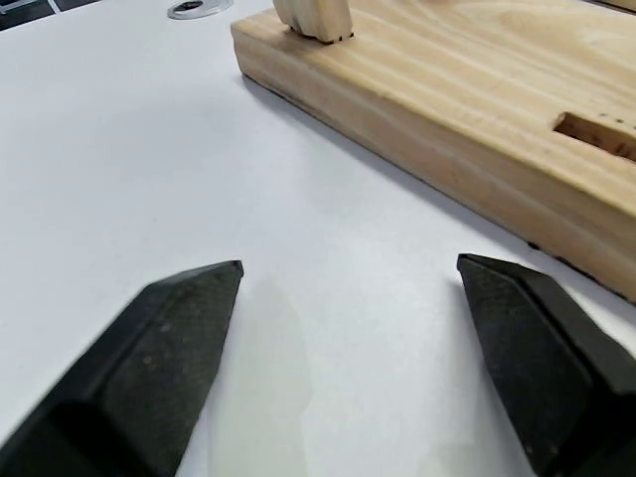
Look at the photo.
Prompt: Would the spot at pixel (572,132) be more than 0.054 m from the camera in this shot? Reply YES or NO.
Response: YES

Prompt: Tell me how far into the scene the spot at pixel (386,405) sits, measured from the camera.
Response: 0.085 m

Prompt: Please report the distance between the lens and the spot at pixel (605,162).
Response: 0.093 m

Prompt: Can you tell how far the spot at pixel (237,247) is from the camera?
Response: 0.123 m

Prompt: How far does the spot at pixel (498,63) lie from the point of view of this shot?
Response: 0.133 m

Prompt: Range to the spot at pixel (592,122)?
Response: 0.105 m

